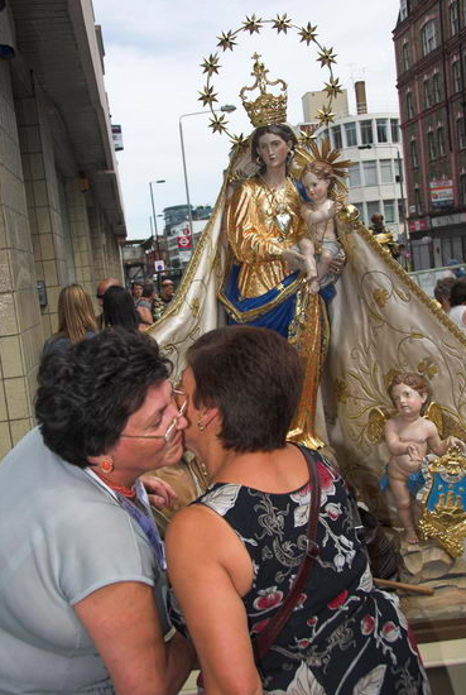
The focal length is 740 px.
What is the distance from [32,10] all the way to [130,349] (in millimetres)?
4155

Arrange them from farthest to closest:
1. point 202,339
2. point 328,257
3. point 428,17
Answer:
1. point 428,17
2. point 328,257
3. point 202,339

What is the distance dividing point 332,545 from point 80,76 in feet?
20.0

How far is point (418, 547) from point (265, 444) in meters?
2.15

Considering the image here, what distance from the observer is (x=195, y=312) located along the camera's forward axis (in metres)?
4.25

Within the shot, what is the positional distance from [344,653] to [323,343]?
272 centimetres

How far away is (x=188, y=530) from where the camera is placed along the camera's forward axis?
1473mm

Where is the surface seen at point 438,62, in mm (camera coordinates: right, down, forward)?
(10349, -14319, 37248)

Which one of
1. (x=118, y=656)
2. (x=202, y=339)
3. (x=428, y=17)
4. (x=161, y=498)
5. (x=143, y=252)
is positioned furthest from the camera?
(x=143, y=252)

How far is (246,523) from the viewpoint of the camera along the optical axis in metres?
1.50

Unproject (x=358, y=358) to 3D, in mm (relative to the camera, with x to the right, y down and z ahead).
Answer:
(718, 61, 4268)

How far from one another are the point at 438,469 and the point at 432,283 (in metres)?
6.71

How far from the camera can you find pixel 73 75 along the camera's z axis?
264 inches

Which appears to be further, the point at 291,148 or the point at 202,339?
the point at 291,148

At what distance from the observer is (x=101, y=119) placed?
8470mm

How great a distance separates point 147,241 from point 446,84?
692 inches

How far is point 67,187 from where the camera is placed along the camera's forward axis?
39.8ft

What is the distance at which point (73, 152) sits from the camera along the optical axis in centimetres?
1081

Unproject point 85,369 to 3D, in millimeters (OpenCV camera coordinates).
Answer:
(-328, 49, 1645)

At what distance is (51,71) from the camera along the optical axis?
6.53 m

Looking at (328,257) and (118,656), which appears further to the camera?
(328,257)

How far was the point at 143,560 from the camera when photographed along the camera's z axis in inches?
61.3

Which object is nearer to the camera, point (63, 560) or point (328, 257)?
point (63, 560)
